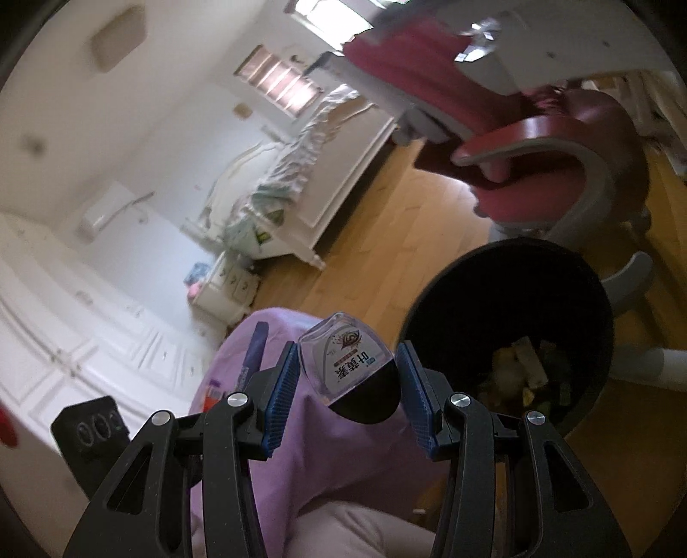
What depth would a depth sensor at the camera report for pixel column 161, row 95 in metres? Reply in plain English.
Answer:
Relative to the camera, pixel column 161, row 95 sits at a depth of 2.25 m.
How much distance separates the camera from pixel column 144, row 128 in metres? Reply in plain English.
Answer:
The distance between the lens and pixel column 144, row 128 is 2.40 m.
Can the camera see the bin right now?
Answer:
yes
